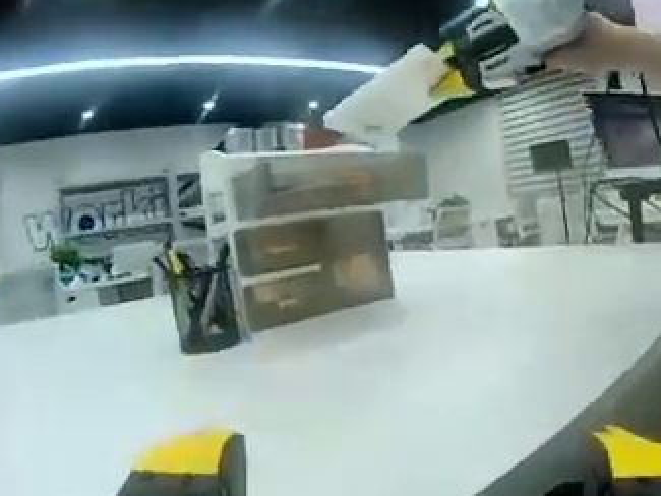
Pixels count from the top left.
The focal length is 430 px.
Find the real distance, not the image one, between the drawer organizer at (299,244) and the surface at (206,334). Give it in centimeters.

16.8 centimeters

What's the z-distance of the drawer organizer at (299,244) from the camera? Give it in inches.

22.2 inches

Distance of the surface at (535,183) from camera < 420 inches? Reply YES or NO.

YES

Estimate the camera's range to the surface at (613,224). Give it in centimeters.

214.7 centimeters

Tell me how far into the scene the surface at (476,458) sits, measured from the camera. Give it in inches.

7.5 inches

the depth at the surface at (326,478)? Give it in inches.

7.8 inches

